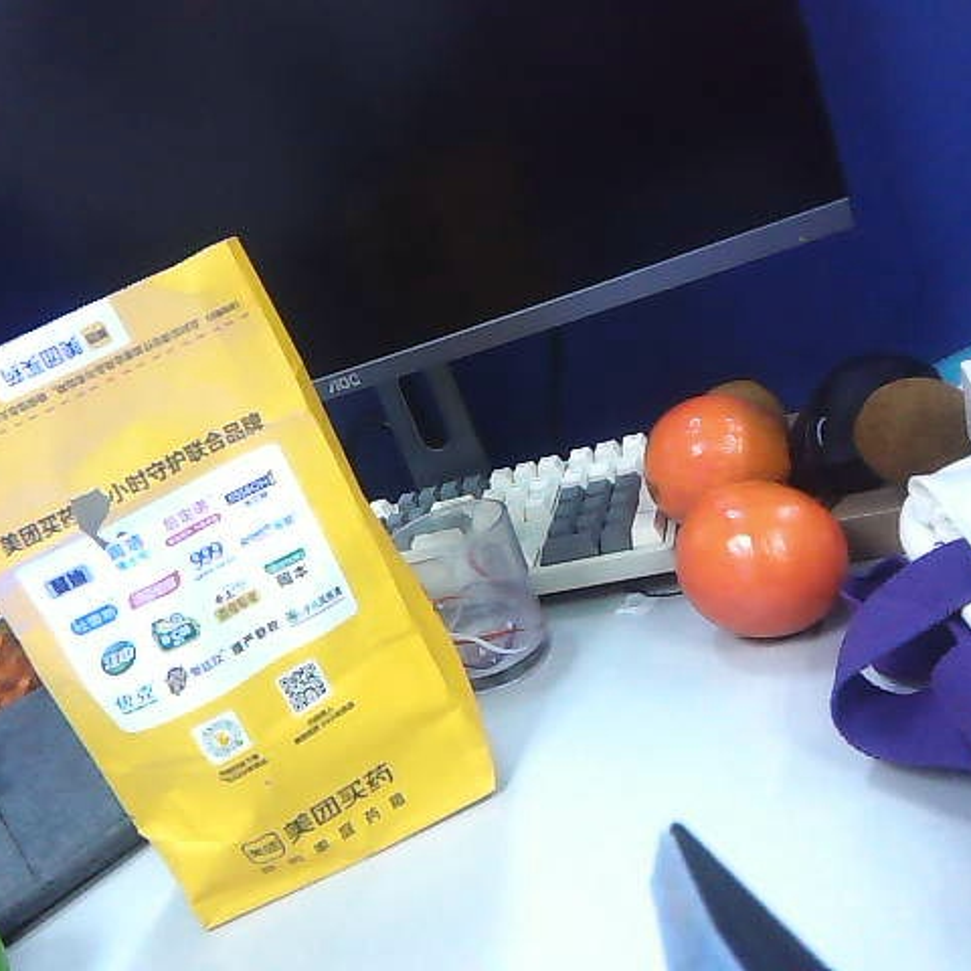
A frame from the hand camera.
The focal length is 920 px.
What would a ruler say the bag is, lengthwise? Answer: roughly 27.0 cm
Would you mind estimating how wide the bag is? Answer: roughly 15.3 cm
